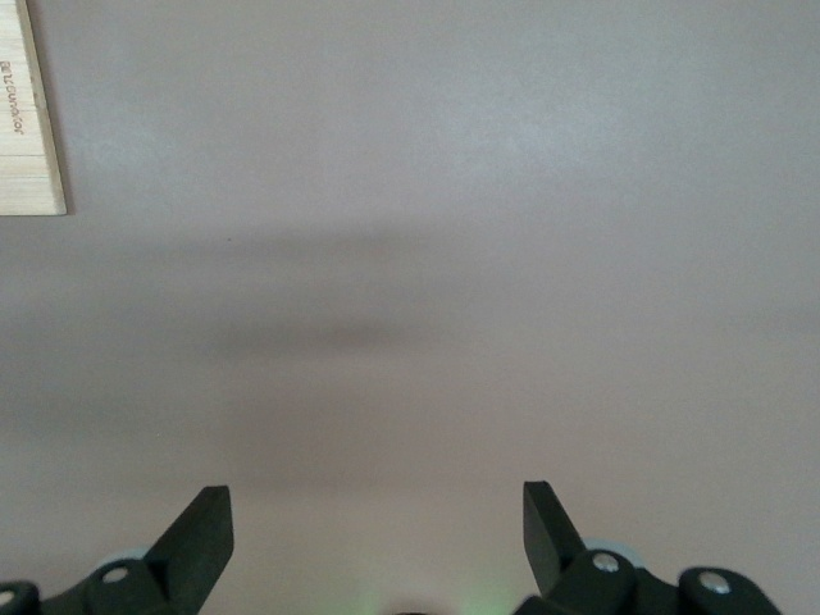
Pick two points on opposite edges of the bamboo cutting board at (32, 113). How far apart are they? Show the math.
Real size ≈ 18.5 cm
Opposite edges: (32, 35), (32, 214)
Apparent size = 214 - 35 = 179 px
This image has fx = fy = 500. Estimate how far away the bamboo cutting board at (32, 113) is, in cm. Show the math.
Distance from the camera = focal length * real size / apparent size = 500 * 18.5 / 179 = 51.7 cm
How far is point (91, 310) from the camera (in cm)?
59.2
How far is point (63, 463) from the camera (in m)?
0.652
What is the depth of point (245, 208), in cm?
55.0
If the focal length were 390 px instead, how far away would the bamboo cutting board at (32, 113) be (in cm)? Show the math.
Distance from the camera = focal length * real size / apparent size = 390 * 18.5 / 179 = 40.3 cm
